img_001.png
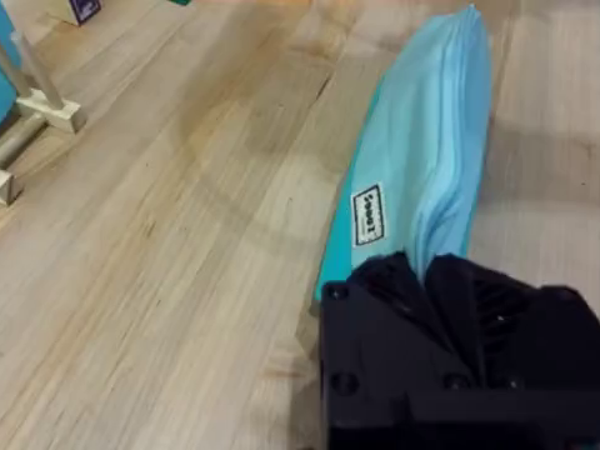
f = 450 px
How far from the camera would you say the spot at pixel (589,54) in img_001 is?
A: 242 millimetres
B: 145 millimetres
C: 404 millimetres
C
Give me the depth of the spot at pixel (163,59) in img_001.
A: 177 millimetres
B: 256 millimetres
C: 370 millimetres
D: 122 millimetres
C
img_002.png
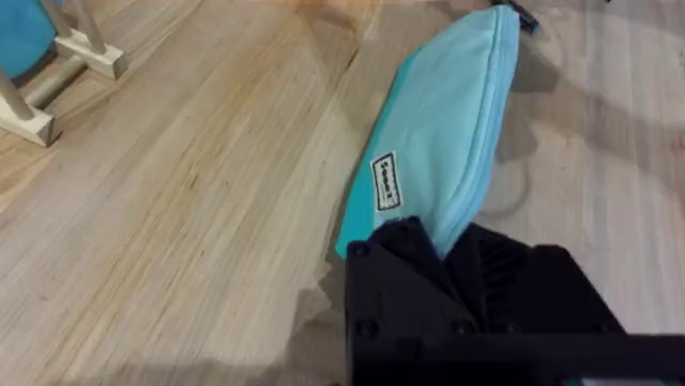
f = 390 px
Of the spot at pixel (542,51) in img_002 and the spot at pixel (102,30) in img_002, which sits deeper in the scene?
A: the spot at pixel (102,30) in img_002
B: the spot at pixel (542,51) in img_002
B
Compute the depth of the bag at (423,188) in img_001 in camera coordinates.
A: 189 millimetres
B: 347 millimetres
A
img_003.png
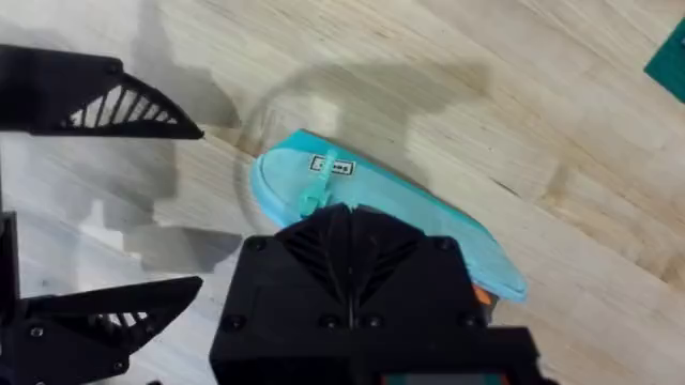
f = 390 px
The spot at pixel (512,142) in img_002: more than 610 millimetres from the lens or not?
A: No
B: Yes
A
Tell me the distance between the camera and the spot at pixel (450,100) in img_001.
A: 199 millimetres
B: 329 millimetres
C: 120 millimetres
A
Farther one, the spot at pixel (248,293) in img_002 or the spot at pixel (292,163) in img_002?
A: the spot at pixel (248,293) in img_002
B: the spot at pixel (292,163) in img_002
B
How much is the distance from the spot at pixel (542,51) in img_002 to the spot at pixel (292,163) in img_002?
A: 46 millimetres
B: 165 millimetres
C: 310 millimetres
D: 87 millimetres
C
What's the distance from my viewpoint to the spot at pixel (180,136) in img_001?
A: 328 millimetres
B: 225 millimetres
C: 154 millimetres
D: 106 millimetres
A
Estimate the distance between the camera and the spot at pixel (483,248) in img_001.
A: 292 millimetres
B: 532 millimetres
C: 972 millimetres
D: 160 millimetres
A
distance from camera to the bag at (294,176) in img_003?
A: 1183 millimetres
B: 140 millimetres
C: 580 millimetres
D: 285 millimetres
D
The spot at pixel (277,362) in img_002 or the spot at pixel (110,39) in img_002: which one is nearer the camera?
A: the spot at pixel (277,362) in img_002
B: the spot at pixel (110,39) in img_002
A
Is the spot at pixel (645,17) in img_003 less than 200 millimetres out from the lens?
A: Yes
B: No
B
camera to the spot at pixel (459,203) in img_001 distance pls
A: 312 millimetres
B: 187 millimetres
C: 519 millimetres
B
